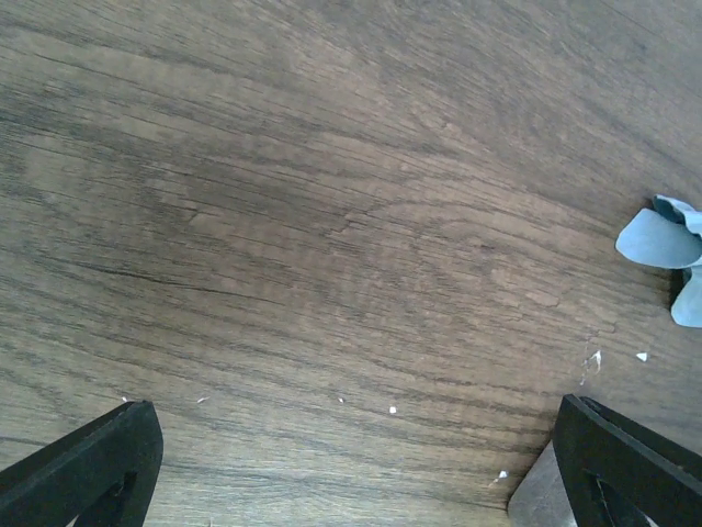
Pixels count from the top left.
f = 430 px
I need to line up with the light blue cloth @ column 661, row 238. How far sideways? 16.9 centimetres right
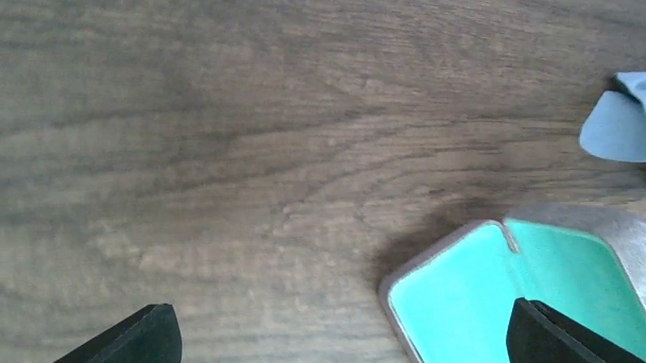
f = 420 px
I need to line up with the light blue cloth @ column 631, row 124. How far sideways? 14.9 centimetres right
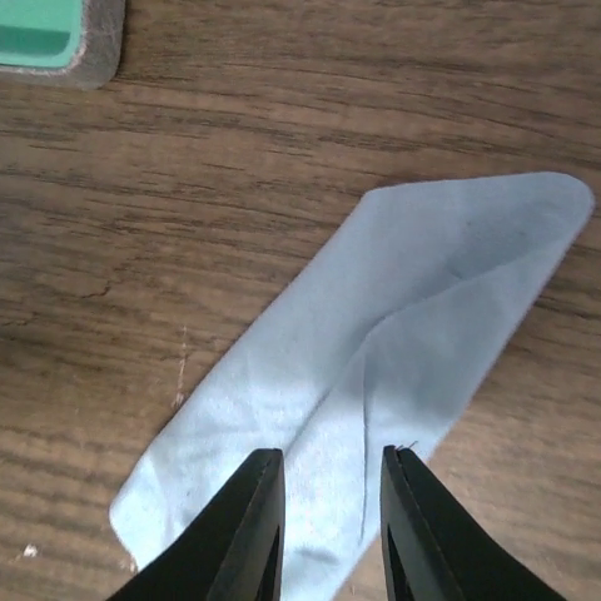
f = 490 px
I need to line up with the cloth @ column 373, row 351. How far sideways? 1.1 centimetres right
